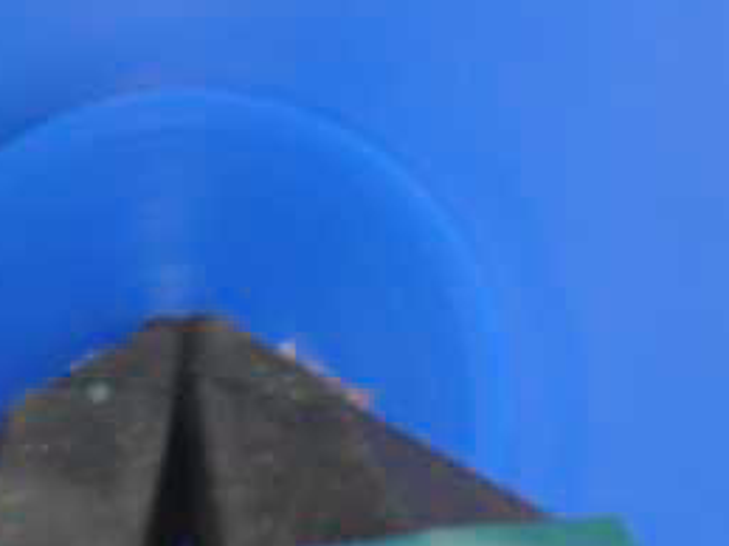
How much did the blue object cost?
I can't tell its price from the photo.

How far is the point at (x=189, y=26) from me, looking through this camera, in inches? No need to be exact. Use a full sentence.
The picture puts the point at (x=189, y=26) at a depth of 6 inches.

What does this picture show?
A blurry close-up shows dark gripper jaws with a bit of green at the bottom edge, in front of a smooth blue surface with a rounded, curved edge.

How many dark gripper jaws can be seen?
There are two dark gripper jaws.

